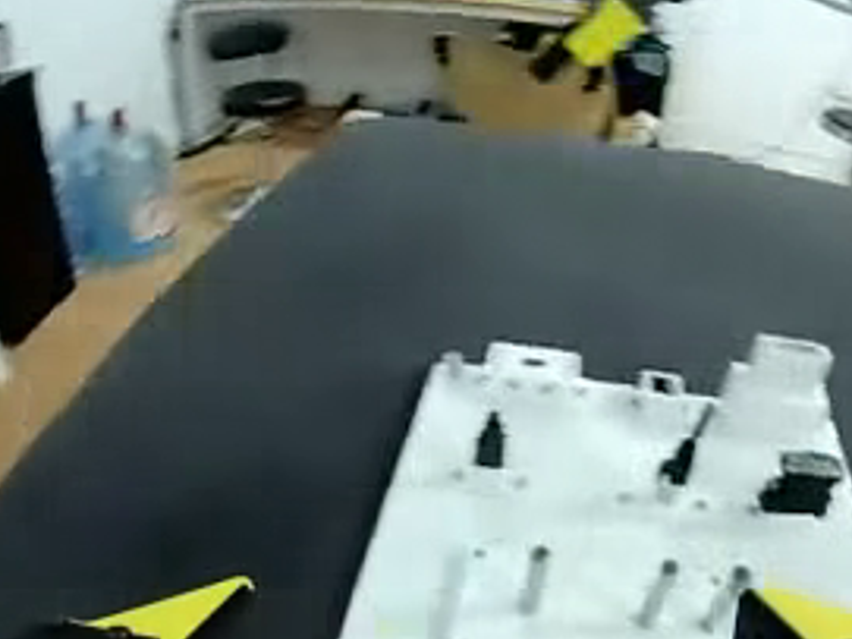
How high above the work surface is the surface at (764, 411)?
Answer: Approx. 2.5 cm.
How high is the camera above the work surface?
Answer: Approx. 25.4 cm.
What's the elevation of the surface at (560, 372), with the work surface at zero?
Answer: Approx. 2.6 cm.
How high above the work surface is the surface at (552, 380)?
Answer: Approx. 2.6 cm.
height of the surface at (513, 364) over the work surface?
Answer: Approx. 2.6 cm.
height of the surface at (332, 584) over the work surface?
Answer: Approx. 0.0 cm.
